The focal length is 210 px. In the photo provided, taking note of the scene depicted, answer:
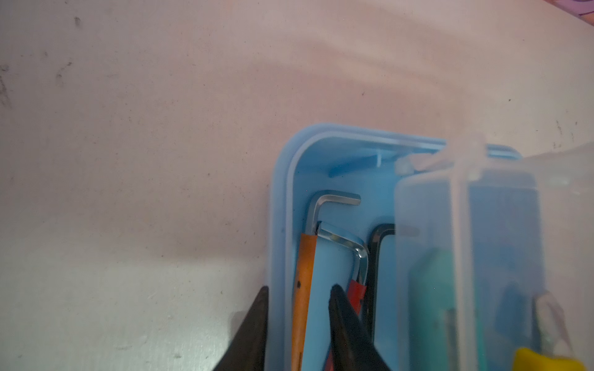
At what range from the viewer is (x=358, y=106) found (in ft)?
0.569

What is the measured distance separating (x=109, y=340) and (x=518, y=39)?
1.493 feet

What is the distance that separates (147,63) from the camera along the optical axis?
131 mm

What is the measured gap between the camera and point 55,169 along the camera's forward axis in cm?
11.5

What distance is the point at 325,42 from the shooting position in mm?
169

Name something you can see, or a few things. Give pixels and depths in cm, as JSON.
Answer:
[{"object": "orange-sleeved hex key", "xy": [303, 273], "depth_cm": 13.9}]

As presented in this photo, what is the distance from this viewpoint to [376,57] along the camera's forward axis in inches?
7.17

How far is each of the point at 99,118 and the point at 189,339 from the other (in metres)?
0.136

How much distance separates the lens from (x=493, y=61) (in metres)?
0.228

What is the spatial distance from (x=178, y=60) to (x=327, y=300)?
0.612 ft

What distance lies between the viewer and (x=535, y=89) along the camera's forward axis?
0.245 metres

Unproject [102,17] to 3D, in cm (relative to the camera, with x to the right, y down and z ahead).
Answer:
(-12.0, -9.4, 12.7)

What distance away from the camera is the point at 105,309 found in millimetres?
117

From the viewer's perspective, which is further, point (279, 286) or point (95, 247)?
point (95, 247)

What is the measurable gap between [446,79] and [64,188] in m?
0.306

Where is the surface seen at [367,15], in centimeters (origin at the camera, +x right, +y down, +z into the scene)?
(6.0, -13.8, 18.3)

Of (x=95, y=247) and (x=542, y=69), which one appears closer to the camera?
(x=95, y=247)

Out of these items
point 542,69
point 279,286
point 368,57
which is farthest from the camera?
point 542,69
